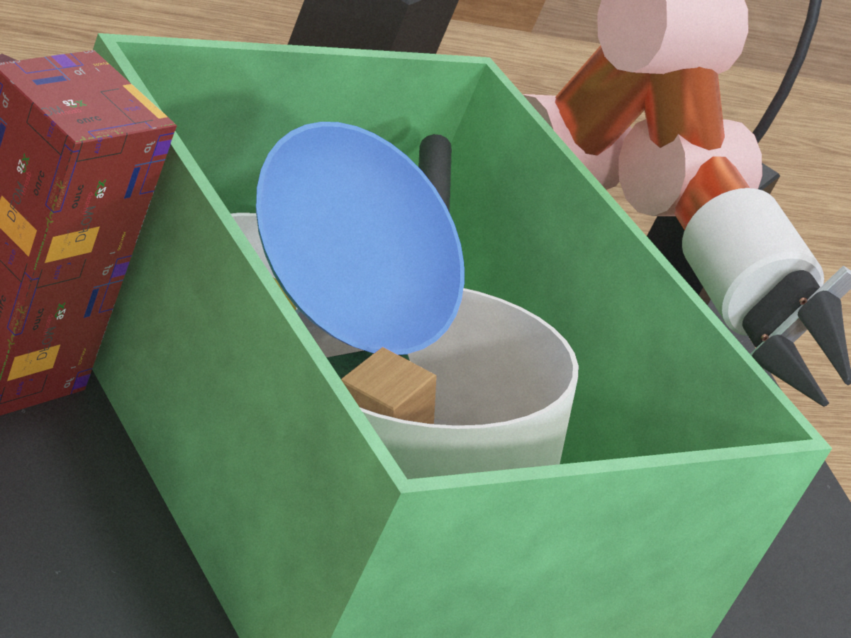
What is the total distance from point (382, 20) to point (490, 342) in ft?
1.300

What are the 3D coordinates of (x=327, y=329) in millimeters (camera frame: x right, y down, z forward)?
(-55, 6, 1068)

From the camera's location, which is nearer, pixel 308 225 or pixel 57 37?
pixel 308 225

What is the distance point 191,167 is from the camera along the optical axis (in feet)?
3.516

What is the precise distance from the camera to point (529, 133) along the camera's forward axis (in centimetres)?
128.3

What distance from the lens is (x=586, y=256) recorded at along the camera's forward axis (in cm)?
124.0

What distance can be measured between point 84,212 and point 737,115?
948 millimetres

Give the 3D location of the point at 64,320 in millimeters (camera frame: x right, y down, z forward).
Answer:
(-207, 1, 1093)

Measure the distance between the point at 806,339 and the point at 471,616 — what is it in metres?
0.611

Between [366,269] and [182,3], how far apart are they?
21.49 inches

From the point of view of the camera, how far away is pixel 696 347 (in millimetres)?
1160

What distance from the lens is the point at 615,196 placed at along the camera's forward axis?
1616mm

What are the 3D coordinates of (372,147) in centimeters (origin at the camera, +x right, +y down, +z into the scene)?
(-3.2, -10.4, 115.2)

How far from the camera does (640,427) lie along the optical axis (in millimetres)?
1203

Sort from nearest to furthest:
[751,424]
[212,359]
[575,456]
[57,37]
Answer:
[212,359] < [751,424] < [575,456] < [57,37]

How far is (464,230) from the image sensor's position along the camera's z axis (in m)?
1.345

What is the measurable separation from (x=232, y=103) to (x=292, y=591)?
37.3 cm

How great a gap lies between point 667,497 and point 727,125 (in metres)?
0.383

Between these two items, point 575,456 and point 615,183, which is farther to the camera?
point 615,183

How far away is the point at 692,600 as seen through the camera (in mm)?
1125

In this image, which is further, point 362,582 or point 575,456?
point 575,456

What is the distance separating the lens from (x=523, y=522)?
3.212ft

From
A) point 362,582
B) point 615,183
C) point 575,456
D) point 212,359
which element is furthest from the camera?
point 615,183
